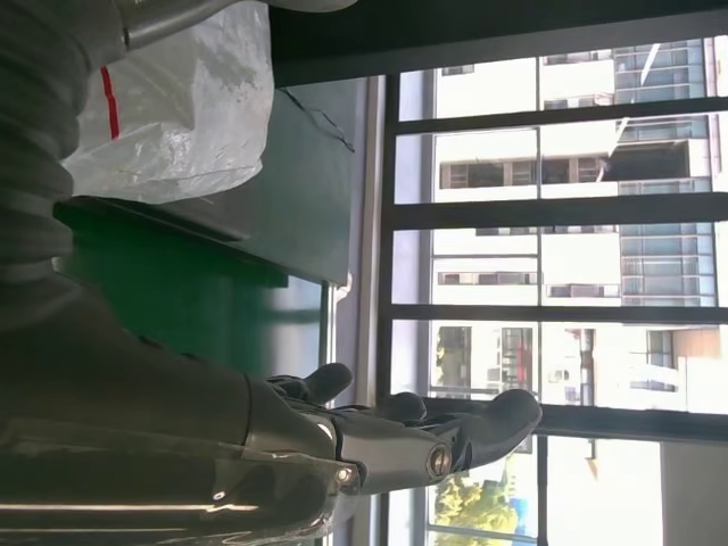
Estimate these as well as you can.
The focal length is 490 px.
1. What is the range offset of point (451,297) behind point (724,515)? Measure in cm. Answer in JSON.
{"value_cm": 84}
2. Camera distance of point (127,306)? Measure in cm. Answer in JSON.
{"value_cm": 41}
3. Which one is more distant from the lens: point (333,68) or point (576,374)? Answer in JSON.
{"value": "point (576,374)"}
4. Estimate depth: point (381,40). Measure in cm. Answer in JSON.
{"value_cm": 40}
